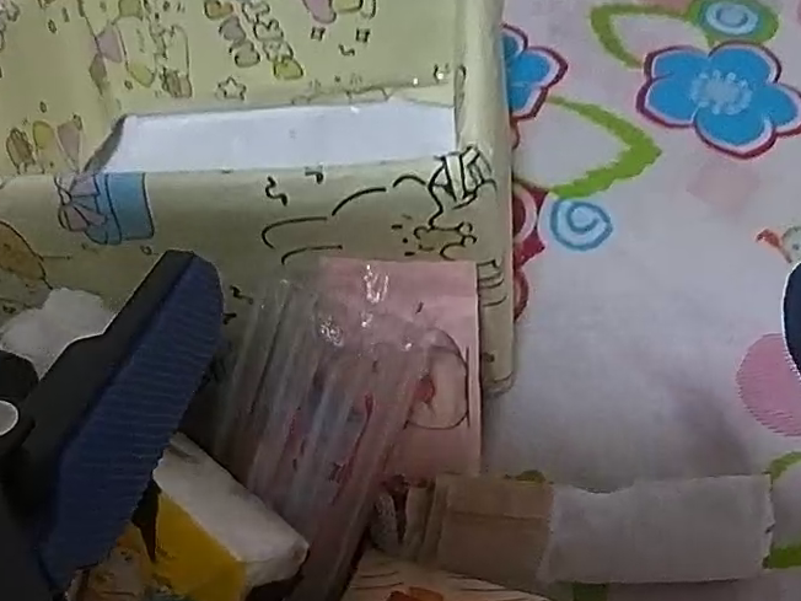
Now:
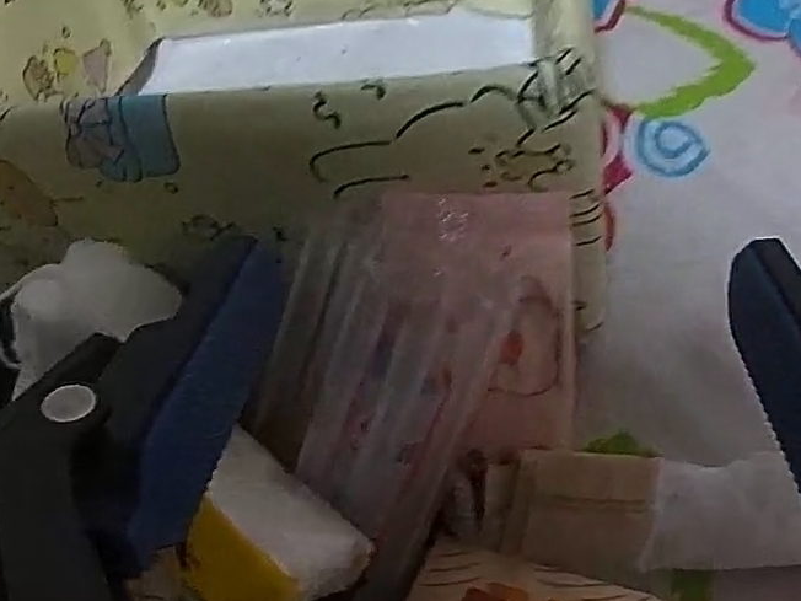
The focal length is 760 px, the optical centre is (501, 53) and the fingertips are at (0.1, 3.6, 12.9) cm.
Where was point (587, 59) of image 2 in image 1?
[488, 154]
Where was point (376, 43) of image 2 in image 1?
[320, 128]
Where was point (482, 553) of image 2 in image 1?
[403, 563]
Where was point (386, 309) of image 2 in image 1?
[320, 353]
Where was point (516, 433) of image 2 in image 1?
[431, 461]
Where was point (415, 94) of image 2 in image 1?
[348, 179]
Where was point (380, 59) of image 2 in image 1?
[323, 143]
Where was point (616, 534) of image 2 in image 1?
[516, 547]
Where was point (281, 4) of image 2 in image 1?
[237, 89]
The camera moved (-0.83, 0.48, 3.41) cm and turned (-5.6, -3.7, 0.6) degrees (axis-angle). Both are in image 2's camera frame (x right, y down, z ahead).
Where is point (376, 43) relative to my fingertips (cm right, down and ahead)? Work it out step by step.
Match in image 1: (320, 128)
Lens distortion: too large to triangulate
Depth ≈ 29.3 cm
Right of the camera = (x - centre x) × depth / focal length = (376 - 501) × 29.3 / 760 = -4.8 cm
Down from the camera = (y - centre y) × depth / focal length = (43 - 53) × 29.3 / 760 = -0.4 cm
Offset = (right, down, depth) - fingertips = (-4.8, -0.4, 29.3) - (0.1, 3.6, 12.9) = (-4.9, -4.0, 16.4) cm
Between the fingers? no
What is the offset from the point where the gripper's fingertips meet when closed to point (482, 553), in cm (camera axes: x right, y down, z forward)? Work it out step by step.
Match in image 1: (403, 563)
Lens distortion: too large to triangulate
Depth ≈ 13.4 cm
Right of the camera ≈ -0.4 cm
Down from the camera ≈ 10.5 cm
Offset = (right, down, depth) - fingertips = (-0.4, 10.5, 13.4) - (0.1, 3.6, 12.9) = (-0.5, 6.9, 0.5) cm
Between the fingers? no
